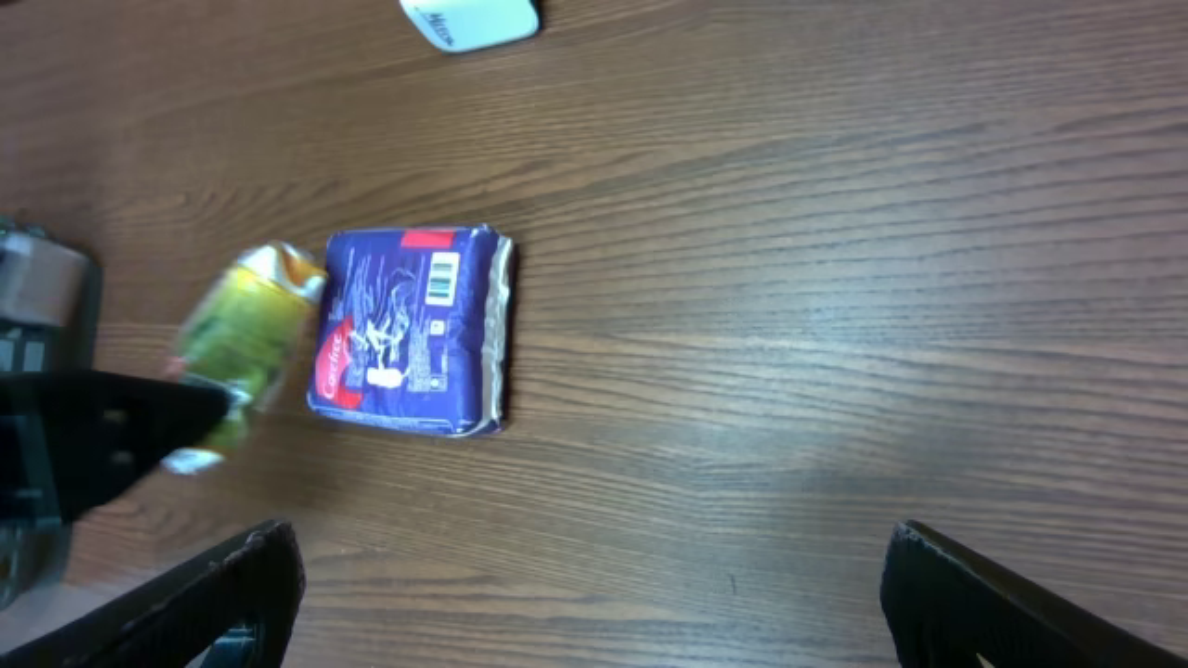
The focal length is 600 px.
<question>Does the purple packet stretch wider than 200 millimetres? (yes/no)</question>
<answer>No</answer>
<question>please estimate depth for the purple packet
Reply in plain English.</question>
<answer>That's 375 millimetres.</answer>
